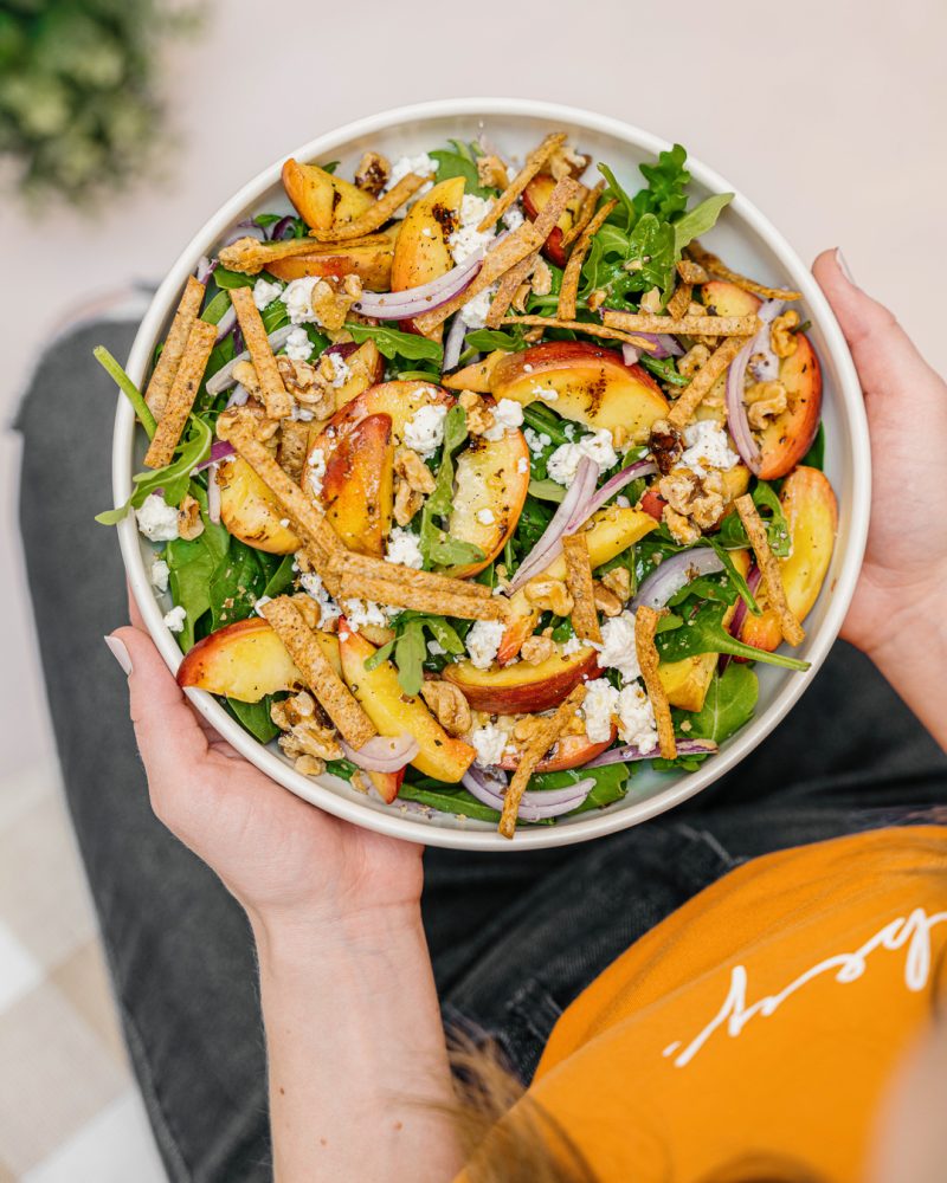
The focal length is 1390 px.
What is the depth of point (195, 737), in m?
0.500
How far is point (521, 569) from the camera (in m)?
0.485
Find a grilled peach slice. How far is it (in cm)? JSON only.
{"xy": [804, 556], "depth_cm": 49.9}
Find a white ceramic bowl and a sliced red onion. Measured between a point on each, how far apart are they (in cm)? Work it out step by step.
White ceramic bowl: pixel (734, 246), depth: about 50.9 cm
Sliced red onion: pixel (739, 389), depth: about 49.0 cm
Difference across the image: about 5.5 cm
Depth difference = 50.9 - 49.0 = 1.9 cm
Total distance = sqrt(difference across the image^2 + depth difference^2) = sqrt(5.5^2 + 1.9^2) = 5.8 cm
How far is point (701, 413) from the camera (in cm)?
49.4
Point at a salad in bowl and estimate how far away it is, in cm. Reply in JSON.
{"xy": [482, 477], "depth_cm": 47.5}
